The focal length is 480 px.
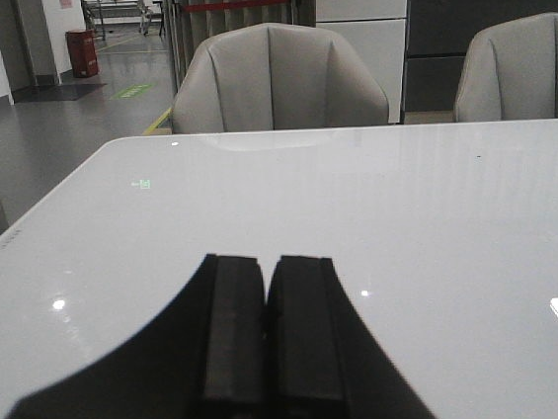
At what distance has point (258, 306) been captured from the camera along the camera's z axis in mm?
96

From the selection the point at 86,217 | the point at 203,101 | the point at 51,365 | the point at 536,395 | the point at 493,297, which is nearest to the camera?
the point at 536,395

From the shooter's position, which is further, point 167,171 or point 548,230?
point 167,171

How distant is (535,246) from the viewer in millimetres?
491

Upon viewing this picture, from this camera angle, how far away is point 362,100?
1056 mm

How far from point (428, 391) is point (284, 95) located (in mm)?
897

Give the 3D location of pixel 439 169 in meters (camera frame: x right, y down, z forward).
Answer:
(0.227, -0.057, 0.688)

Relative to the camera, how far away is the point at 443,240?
0.51 metres

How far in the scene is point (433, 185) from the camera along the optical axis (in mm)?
639

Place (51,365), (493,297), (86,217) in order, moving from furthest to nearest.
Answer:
(86,217) > (493,297) > (51,365)

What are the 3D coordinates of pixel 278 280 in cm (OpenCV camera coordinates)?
(0.0, 1.5, 10.5)

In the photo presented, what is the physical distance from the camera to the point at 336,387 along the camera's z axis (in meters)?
0.07

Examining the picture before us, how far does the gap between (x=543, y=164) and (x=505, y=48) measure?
1.429ft

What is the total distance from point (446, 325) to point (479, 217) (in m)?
0.20

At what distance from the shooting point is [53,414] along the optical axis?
61 mm

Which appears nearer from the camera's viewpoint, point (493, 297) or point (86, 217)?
point (493, 297)

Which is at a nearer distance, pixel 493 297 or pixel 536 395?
pixel 536 395

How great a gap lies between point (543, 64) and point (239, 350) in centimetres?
114.5

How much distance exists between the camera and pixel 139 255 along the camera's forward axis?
0.51 meters

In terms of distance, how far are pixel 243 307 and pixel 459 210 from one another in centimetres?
52.4

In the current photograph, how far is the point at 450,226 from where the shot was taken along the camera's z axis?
1.763ft

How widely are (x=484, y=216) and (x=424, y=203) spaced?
0.07 m

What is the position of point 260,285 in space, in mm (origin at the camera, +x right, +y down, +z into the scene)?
(-4, 16, 104)
